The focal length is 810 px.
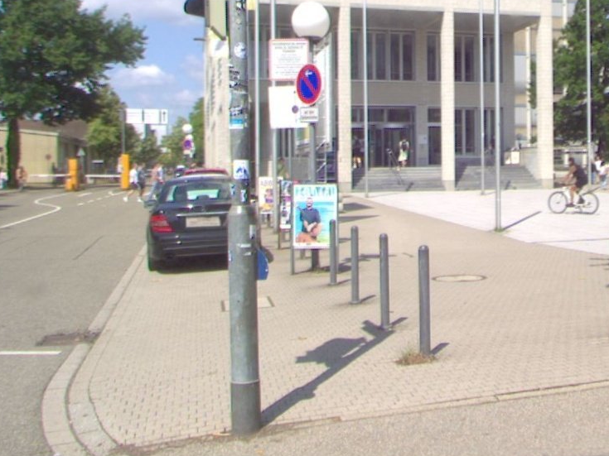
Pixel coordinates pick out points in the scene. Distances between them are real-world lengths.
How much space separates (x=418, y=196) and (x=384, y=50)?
45.8 ft

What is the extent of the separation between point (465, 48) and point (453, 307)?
40.8 metres

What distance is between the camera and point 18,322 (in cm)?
928

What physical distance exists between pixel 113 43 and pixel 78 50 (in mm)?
2679

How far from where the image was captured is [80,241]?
18746 mm

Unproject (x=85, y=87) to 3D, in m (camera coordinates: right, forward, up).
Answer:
(-19.04, 75.89, 12.15)

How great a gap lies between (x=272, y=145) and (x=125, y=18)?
82.0 feet

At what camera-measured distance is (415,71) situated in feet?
153

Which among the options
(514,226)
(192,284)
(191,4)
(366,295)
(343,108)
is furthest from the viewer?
(343,108)

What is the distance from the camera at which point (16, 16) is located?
61877 millimetres

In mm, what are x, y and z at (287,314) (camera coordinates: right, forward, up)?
(-147, 8775, -863)

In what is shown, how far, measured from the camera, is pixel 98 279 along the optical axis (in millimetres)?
12696

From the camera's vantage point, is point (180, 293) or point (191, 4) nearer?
point (191, 4)

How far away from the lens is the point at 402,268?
12.3 m

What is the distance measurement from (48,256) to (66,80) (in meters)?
63.2

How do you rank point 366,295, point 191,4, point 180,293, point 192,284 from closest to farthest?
point 191,4
point 366,295
point 180,293
point 192,284

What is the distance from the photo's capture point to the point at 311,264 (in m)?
12.8

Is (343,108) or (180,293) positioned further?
(343,108)

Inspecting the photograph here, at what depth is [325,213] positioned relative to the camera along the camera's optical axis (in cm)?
1187

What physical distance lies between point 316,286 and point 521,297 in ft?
8.86

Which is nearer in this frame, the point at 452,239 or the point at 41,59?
the point at 452,239

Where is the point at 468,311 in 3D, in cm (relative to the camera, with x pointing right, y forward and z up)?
(169, 825, -83)

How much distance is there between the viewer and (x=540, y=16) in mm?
41387
